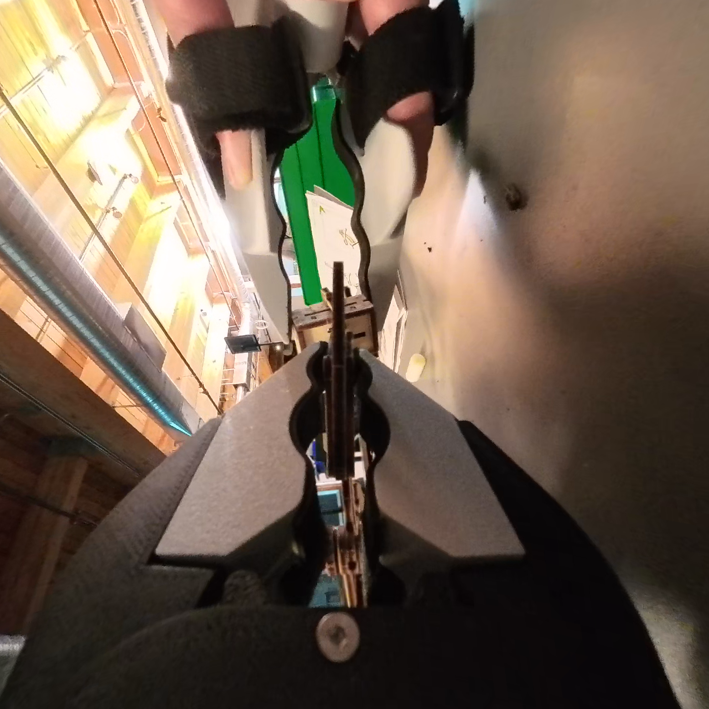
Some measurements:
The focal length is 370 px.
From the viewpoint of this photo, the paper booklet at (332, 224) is 38.0cm away.
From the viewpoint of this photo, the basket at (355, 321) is 16.1cm away.
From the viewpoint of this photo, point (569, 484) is 8.2cm away.
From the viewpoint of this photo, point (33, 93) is 378.4cm away.
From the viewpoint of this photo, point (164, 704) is 3.9cm away.
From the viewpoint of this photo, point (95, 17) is 484.1cm away.
